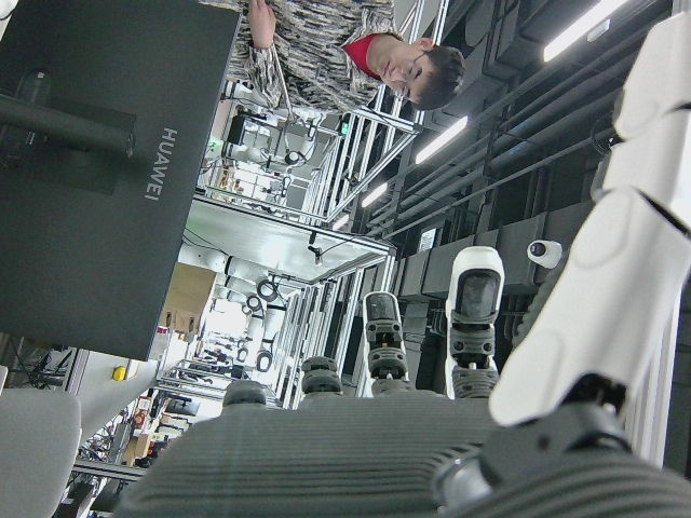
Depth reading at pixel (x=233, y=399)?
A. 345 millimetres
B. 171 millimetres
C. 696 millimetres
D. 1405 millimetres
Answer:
B. 171 millimetres
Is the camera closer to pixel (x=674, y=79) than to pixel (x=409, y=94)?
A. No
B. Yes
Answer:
B. Yes
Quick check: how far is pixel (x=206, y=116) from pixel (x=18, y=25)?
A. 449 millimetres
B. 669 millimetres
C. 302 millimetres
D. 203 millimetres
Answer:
C. 302 millimetres
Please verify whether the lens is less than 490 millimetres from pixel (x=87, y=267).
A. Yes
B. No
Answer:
B. No
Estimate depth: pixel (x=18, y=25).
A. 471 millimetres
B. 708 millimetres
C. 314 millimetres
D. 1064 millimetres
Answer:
B. 708 millimetres
